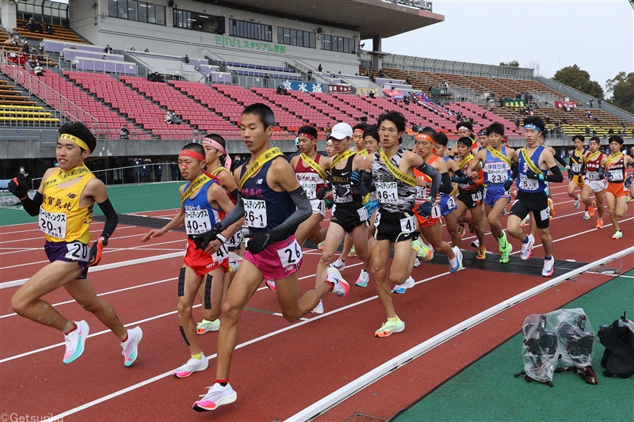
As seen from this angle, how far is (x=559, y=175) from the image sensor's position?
818 centimetres

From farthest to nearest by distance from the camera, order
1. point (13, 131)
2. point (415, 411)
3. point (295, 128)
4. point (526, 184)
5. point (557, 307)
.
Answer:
1. point (295, 128)
2. point (13, 131)
3. point (526, 184)
4. point (557, 307)
5. point (415, 411)

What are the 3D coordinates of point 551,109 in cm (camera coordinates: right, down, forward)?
(2714, -1172, 6244)

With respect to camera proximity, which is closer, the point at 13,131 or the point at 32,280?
the point at 32,280

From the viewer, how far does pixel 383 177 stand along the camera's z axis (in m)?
6.31

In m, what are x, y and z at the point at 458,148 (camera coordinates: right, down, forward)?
(2.79, -1.23, 10.65)

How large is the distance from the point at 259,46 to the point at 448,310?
1733 inches

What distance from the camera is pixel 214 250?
4.38m

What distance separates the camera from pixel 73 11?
39812 millimetres

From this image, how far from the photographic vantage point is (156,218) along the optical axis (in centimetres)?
1728

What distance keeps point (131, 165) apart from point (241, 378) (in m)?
27.4

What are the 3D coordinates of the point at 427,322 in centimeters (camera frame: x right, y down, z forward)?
(132, 134, 646)

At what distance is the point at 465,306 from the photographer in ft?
23.3

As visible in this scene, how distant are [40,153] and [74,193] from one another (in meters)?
21.9

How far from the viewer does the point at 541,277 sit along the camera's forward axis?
8484 mm

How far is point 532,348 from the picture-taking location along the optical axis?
4.65 metres

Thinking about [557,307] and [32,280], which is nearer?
[32,280]

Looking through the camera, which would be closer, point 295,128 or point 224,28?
point 295,128

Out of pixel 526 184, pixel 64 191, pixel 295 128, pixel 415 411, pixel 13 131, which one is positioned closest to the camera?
pixel 415 411

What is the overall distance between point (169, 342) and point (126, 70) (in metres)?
33.6

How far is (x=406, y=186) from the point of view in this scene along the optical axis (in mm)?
6270

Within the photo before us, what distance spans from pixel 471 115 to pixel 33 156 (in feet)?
134

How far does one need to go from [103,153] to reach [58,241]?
77.2 ft
